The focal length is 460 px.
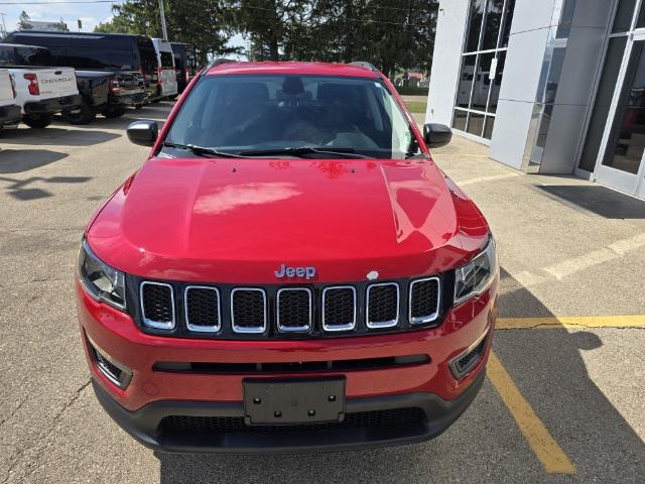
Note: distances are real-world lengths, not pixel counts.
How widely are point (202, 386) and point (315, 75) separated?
96.5 inches

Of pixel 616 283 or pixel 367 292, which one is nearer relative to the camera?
pixel 367 292

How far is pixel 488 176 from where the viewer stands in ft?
27.2

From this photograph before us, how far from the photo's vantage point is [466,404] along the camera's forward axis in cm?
191

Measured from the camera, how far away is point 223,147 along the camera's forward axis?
276 centimetres

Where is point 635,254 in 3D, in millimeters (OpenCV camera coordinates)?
(3251, 131, 4797)

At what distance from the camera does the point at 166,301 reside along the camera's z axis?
1674 millimetres

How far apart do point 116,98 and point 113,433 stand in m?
13.7

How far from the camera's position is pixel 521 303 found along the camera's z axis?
12.3 feet

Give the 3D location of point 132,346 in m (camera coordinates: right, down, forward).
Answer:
(-0.69, 0.38, 1.67)

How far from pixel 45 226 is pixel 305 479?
4.55 m

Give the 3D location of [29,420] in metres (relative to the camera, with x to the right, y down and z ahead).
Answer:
(-1.51, 0.92, 2.38)

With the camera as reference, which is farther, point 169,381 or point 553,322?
point 553,322

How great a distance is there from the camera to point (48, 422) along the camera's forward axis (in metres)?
2.37

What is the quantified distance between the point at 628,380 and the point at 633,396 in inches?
6.1

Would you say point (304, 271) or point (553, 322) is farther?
point (553, 322)

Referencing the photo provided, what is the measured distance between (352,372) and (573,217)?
540 centimetres

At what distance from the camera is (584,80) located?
26.2 feet

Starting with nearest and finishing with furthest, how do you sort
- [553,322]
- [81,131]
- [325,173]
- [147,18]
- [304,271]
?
1. [304,271]
2. [325,173]
3. [553,322]
4. [81,131]
5. [147,18]

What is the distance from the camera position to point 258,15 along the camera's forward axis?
3794 cm

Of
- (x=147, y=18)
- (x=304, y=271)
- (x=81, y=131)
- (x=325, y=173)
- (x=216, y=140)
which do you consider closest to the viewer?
(x=304, y=271)

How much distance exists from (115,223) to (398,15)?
42.3 meters

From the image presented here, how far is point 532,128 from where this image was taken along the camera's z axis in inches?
332
